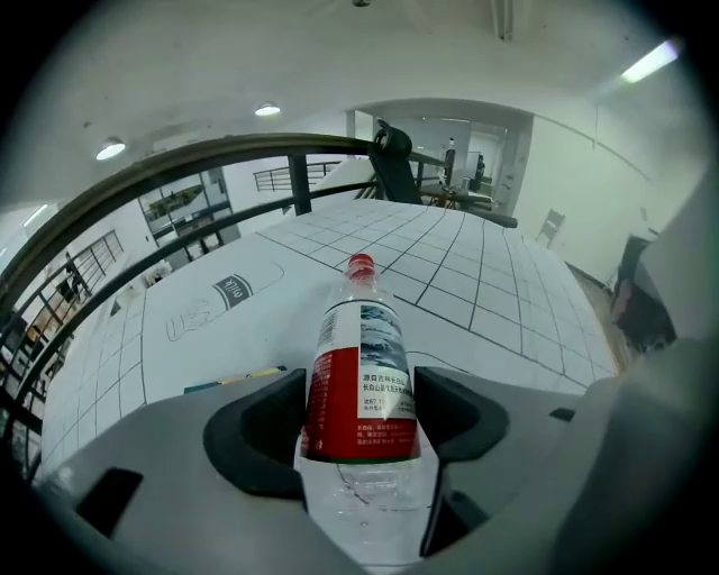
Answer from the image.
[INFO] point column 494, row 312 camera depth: 0.180 metres
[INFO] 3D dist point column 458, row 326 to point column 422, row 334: 0.045 metres
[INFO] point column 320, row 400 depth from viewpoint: 0.069 metres
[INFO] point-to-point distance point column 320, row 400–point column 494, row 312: 0.219 metres
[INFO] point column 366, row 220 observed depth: 0.426 metres
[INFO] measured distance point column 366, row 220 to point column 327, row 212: 0.141 metres
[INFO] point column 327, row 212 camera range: 0.487 metres
